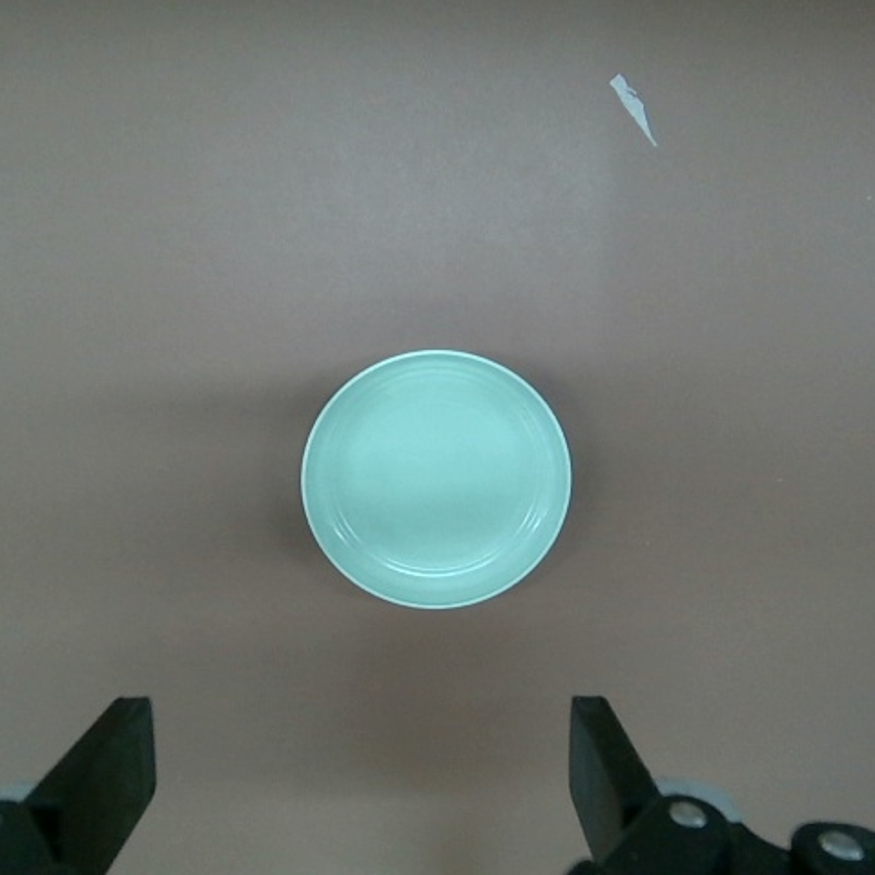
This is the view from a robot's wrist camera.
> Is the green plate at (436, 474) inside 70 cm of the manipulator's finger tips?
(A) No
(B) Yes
B
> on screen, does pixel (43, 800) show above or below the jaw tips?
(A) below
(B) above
A
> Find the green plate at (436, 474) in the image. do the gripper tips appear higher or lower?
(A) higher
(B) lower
B
